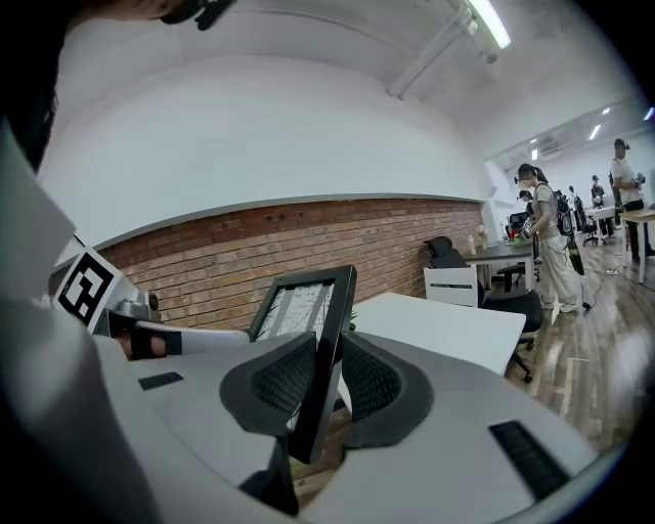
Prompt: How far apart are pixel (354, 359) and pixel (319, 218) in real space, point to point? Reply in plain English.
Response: I'd say 920 mm.

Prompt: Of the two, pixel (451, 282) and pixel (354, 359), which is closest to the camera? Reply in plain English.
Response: Closer: pixel (354, 359)

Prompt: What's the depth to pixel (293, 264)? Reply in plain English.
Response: I'd say 873 mm.

